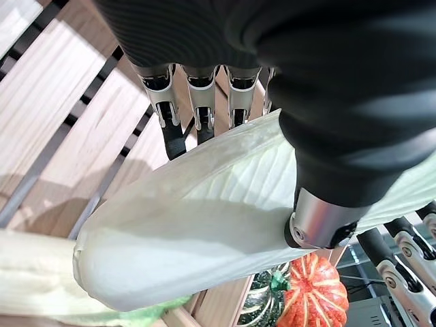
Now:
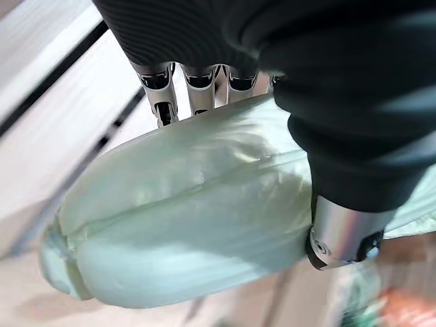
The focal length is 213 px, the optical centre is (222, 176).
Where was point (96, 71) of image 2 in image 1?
[29, 69]
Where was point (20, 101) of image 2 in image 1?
out of view
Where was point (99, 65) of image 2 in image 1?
[32, 61]
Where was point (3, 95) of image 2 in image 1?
out of view
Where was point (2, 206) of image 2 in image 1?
out of view
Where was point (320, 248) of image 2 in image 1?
on the gripper
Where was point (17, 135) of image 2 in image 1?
out of view
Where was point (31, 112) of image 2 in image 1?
out of view
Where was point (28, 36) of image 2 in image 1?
out of view
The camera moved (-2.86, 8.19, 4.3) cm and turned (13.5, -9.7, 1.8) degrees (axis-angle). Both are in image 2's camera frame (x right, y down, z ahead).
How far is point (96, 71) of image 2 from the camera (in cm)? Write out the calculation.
Same point in image 1: (29, 69)
Lens distortion: small
Corrected for the turn = (29, 69) rotated by (-13.5, 9.7, -1.8) degrees = (95, 139)
Parallax in y = 139 − 71 = 68 px
Pixels from centre = 139 − 176 = -37 px
Depth = (focal length × move down − pixels from centre × move ahead) / parallax = (213 × 8.19 − (-37) × 4.3) / 68 = (1744.47 − (-159.1)) / 68 = 1903.57 / 68 = 28.0 cm
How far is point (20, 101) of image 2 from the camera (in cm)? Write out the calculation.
Same point in image 1: out of view, so can't triangulate
Depth by eye ≈ 24.2 cm
